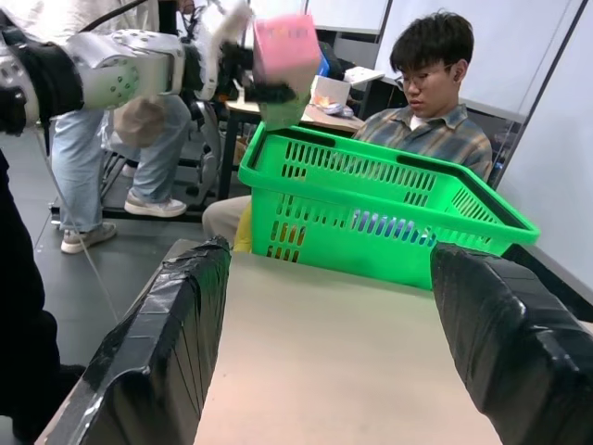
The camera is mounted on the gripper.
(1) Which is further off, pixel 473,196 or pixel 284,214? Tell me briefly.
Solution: Comparing how far pixel 473,196 and pixel 284,214 are from the camera, the farther is pixel 473,196.
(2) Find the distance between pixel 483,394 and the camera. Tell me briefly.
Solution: Pixel 483,394 lies at roughly 7 centimeters from the camera.
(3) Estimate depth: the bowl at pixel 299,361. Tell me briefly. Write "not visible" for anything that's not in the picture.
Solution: not visible
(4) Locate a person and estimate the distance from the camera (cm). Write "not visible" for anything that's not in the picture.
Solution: 435,120, 99 centimeters
